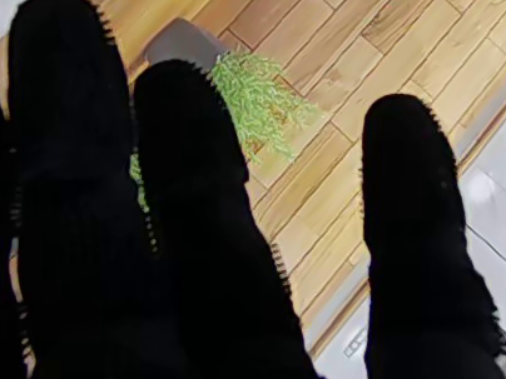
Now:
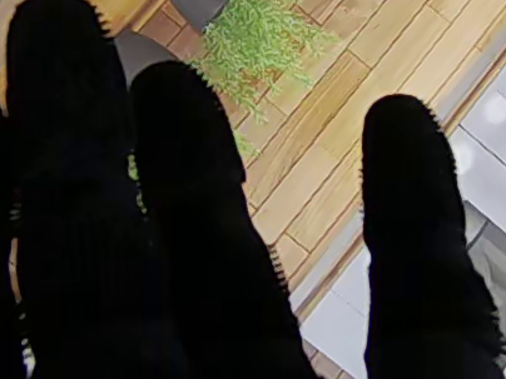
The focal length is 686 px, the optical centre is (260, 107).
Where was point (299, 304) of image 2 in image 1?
out of view
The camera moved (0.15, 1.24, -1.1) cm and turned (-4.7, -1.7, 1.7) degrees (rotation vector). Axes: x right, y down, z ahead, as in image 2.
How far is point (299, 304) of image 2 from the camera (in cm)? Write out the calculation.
Same point in image 1: out of view, so can't triangulate
Estimated depth ≈ 54.9 cm
